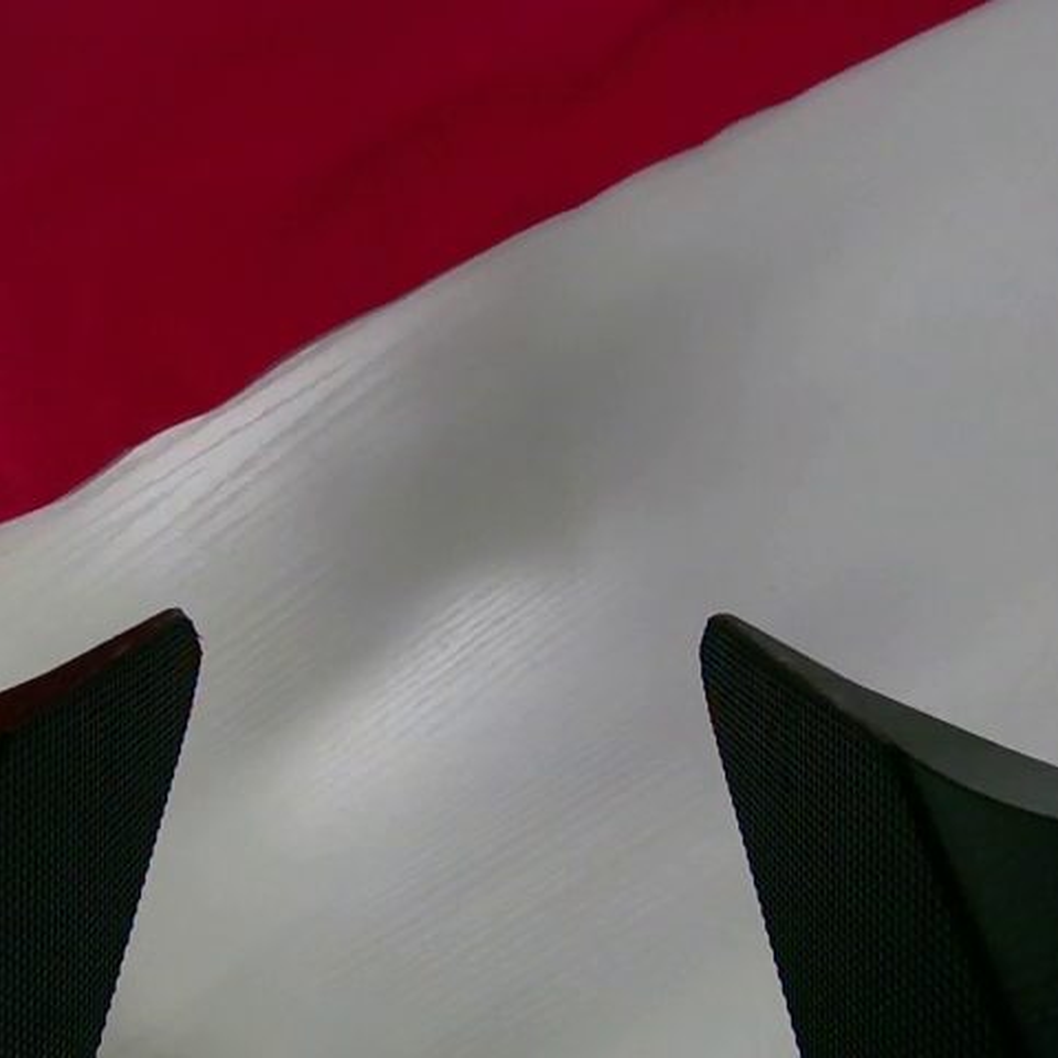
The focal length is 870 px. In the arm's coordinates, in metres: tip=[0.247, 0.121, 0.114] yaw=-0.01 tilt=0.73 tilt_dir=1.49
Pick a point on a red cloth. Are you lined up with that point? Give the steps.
Red cloth: at (47, 221)
Spot straight below the gripper: (430, 538)
Gap right in the image ~ -0.101 m
Gap up in the image ~ 0.086 m
Image right, in the arm's axes = (cos(yaw), sin(yaw)) = (cos(-0.01), sin(-0.01)) = (1.000, -0.010)
Image up, in the arm's axes = (-sin(yaw), cos(yaw)) = (0.010, 1.000)
Move = gap right * image right + gap up * image up = -0.101 * (1.000, -0.010) + 0.086 * (0.010, 1.000) = (-0.100, 0.087) m
Target = tip + move = (0.247, 0.121) + (-0.100, 0.087) = (0.147, 0.208) m
Length of the move = sqrt((-0.100)**2 + 0.087**2) = 0.133 m
Lined up (within 0.02 m)? 0.133 >= 0.02, so no
